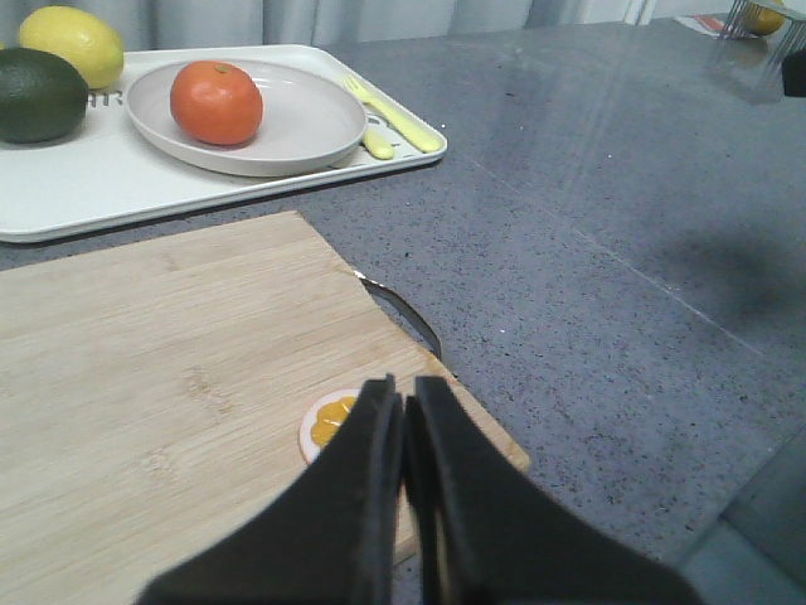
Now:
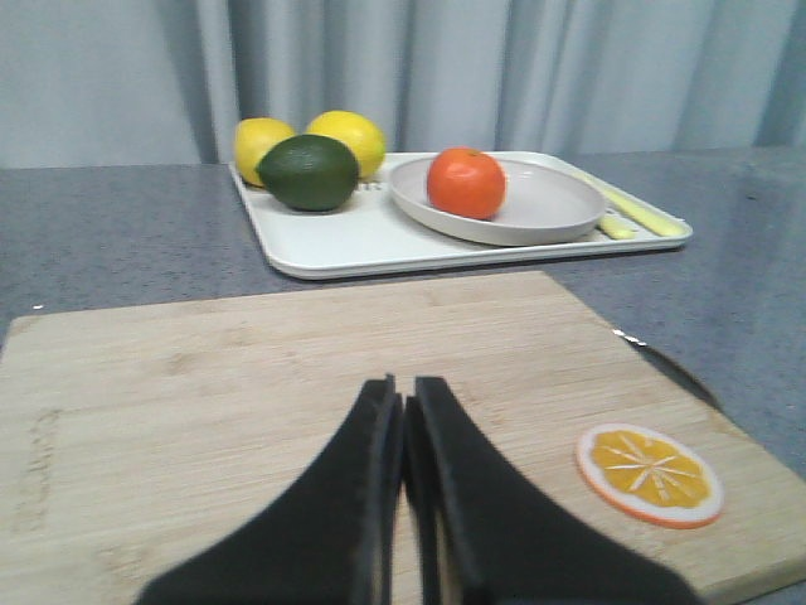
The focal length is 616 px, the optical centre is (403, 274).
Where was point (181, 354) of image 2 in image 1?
out of view
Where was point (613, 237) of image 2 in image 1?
[375, 156]
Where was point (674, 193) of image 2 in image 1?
[442, 92]
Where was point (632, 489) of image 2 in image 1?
hidden
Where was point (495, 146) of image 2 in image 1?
[263, 35]
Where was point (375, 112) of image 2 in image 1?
[110, 1]
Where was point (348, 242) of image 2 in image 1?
[77, 185]
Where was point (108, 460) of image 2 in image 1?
out of view
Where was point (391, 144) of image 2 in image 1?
[136, 37]
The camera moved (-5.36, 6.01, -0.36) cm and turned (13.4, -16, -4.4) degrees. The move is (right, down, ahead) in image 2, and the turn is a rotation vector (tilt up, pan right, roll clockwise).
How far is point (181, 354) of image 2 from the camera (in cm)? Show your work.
Match in image 1: out of view, so can't triangulate
Estimated depth ~ 31.6 cm
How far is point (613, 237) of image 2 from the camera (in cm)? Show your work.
Match in image 1: (375, 156)
Lens distortion: small
Without the rotation = (375, 156) rotated by (-13.4, 16, 4.4) degrees = (553, 306)
Parallax in y = 306 - 237 = 69 px
Pixels from centre = 306 - 274 = 32 px
Depth = (focal length * move down - pixels from centre * move ahead) / parallax = (616 * 6.01 - 32 * (-0.36)) / 69 = (3702.16 - (-11.52)) / 69 = 3713.68 / 69 = 53.8 cm
